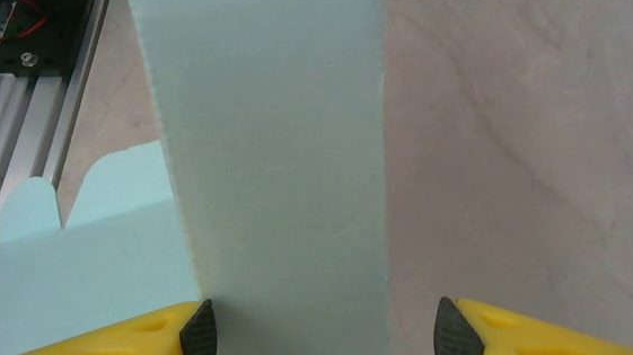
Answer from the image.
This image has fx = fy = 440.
What's the approach distance from the fingertips to the rail? Answer in a sentence.
The fingertips would draw even with the rail after a forward move of 11.3 in.
Q: Based on the wrist camera image, which vertical direction must the end effector shift to point directly at the box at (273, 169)? Answer in a sentence.
Aiming the end effector at the box requires, in the camera image, a move up.
Is the rail rightward of where the gripper currently is? Return a boolean.
false
Test item: indicate whether the box is located left or right of the gripper. Answer in a sentence.
To center on the box, the arm must translate left.
